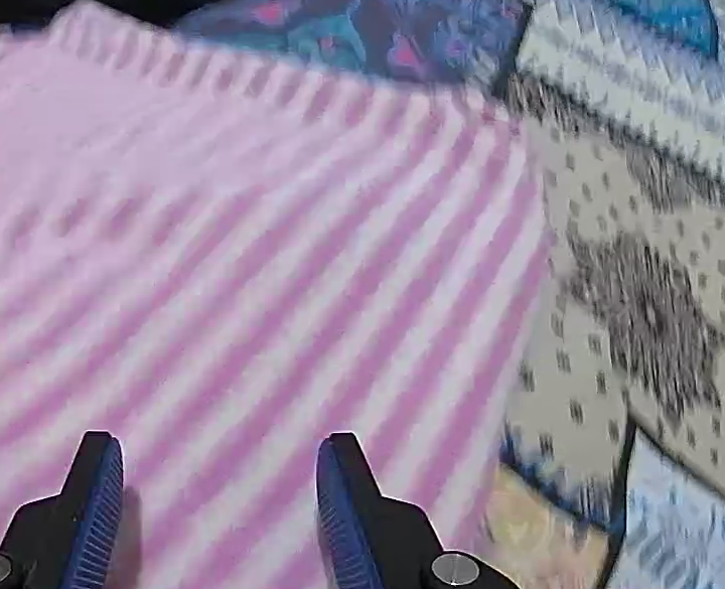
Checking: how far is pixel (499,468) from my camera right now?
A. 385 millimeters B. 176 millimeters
B
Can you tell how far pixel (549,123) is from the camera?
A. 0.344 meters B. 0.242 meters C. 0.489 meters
A
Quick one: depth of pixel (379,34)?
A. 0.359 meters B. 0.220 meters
A
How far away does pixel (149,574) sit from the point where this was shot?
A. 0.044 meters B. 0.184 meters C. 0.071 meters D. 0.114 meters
D
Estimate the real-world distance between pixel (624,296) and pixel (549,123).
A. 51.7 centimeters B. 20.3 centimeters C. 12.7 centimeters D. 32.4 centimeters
C
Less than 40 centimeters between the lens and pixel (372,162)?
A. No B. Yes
B
